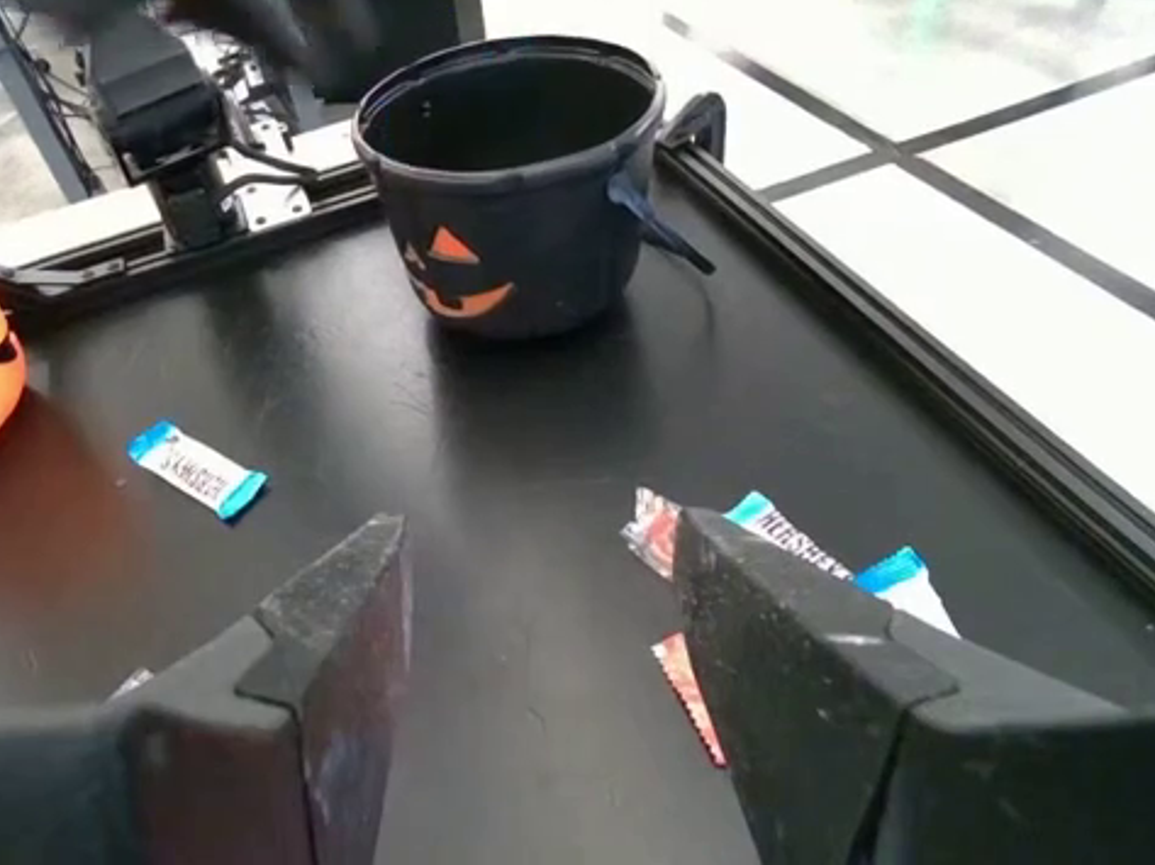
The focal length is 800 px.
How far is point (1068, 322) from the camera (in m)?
1.544
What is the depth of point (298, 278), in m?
0.597
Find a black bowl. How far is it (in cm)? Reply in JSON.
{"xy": [508, 186], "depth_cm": 39.5}
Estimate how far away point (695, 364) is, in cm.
47.5
